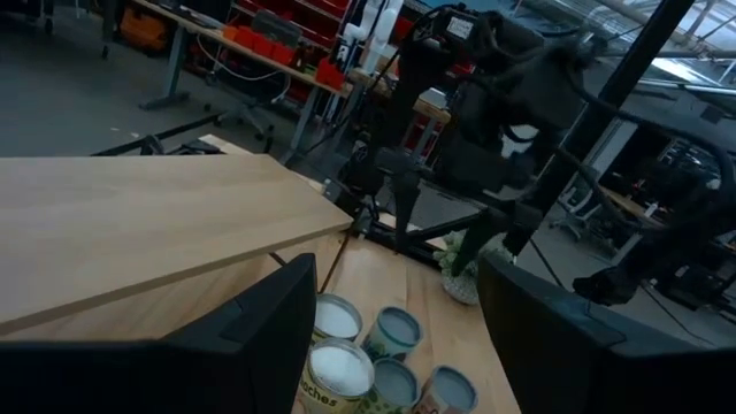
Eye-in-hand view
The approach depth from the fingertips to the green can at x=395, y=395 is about 8.9 inches.
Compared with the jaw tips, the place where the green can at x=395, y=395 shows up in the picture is lower.
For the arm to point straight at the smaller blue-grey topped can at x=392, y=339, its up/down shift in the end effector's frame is 9.8 inches down.
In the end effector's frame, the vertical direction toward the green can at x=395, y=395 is down.
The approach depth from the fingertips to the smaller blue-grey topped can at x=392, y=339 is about 10.9 inches.
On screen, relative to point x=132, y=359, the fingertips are higher.
